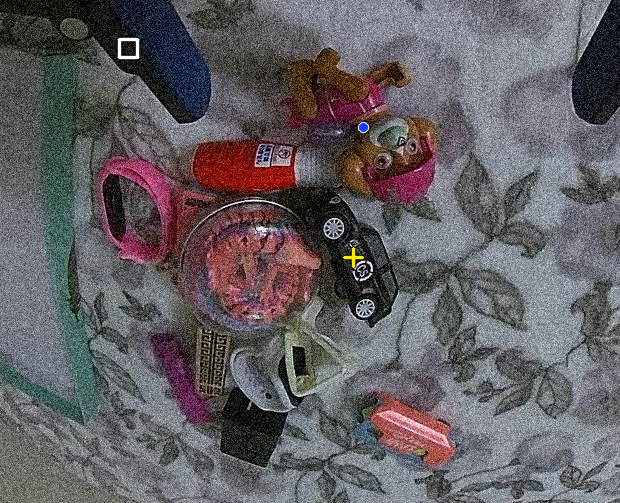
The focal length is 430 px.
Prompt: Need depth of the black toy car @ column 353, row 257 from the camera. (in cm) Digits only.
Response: 19.7

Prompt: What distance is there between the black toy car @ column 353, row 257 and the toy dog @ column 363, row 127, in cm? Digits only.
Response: 5.9

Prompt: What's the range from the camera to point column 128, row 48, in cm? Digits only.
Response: 7.8

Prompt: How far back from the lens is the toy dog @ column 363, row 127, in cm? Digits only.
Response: 17.5

